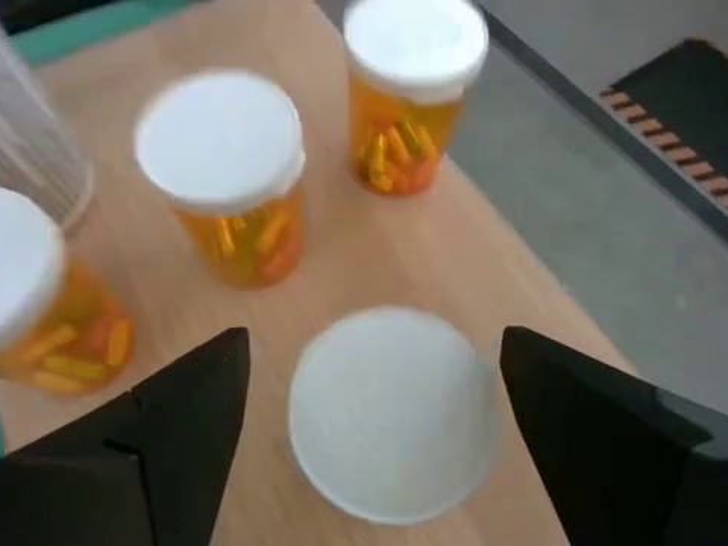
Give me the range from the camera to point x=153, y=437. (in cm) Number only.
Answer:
6.0
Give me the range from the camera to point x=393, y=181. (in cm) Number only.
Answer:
19.7
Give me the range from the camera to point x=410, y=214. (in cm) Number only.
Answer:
20.1
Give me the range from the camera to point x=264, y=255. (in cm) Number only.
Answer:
16.5
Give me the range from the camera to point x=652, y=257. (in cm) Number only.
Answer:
134.7
